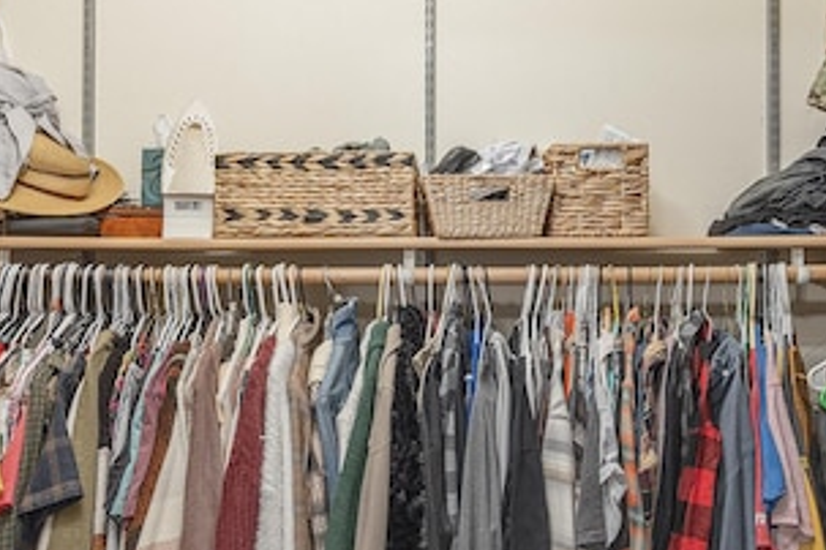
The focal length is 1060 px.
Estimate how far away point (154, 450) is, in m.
1.615
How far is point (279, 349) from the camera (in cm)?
164.8
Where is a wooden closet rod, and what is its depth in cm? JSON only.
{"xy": [492, 276], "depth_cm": 174.4}
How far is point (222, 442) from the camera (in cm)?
162.1
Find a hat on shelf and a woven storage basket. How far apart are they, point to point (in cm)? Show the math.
Hat on shelf: at (47, 183), depth ≈ 184.4 cm
Woven storage basket: at (317, 194), depth ≈ 178.2 cm
Gap across the image ≈ 47.9 cm
Depth gap = 184.4 − 178.2 = 6.2 cm
Total distance = √(gap across the image² + depth gap²) = √(47.9² + 6.2²) = 48.3 cm
